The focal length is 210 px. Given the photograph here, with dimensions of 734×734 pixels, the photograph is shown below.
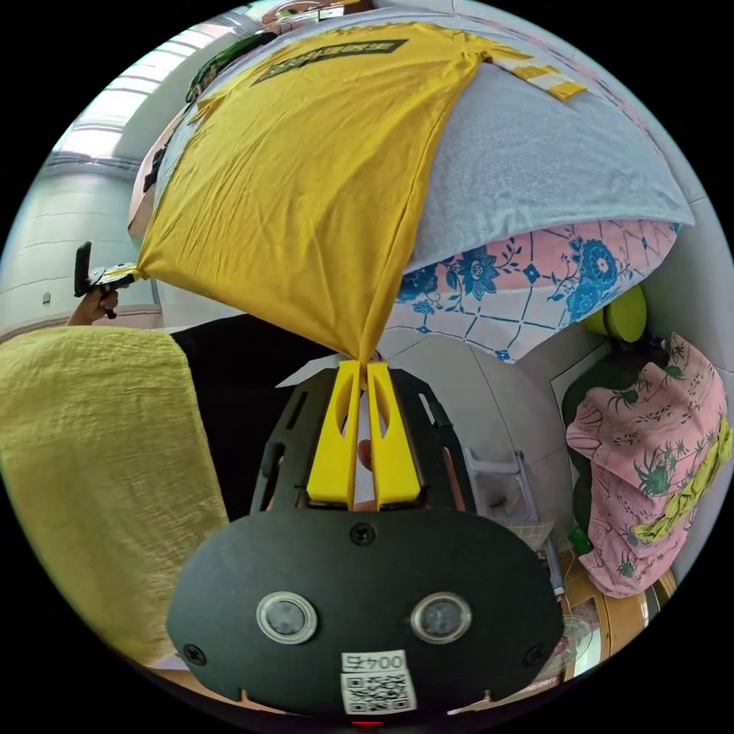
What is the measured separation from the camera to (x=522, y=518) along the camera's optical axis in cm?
59.4

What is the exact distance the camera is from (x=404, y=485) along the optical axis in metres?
0.062

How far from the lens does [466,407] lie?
3.415 ft

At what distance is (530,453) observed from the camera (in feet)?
3.155

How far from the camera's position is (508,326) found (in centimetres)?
17.0

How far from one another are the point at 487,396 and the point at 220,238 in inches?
46.04

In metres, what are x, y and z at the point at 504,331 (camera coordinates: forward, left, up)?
(0.175, -0.127, 0.037)

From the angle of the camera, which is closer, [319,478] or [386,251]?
[319,478]

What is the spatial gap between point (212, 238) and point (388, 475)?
1.138ft

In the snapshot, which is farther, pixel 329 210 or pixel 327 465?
pixel 329 210

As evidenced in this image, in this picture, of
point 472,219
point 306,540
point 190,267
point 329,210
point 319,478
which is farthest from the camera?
point 190,267

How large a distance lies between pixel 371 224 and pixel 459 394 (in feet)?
3.368

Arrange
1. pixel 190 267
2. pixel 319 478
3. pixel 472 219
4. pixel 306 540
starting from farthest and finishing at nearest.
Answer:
1. pixel 190 267
2. pixel 472 219
3. pixel 319 478
4. pixel 306 540

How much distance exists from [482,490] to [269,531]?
4.589 feet

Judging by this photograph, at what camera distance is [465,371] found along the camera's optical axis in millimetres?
1014

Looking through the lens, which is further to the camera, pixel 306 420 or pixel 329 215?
pixel 329 215

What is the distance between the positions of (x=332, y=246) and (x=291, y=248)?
0.047m

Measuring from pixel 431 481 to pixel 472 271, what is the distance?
16.8 centimetres

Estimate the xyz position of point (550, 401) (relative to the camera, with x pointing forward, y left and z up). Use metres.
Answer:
(0.896, -0.983, -0.164)

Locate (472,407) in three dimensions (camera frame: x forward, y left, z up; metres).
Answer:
(1.030, -0.540, -0.190)

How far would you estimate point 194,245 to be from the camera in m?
0.228

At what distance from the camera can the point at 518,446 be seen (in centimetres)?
98.1

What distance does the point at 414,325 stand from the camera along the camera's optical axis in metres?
0.219
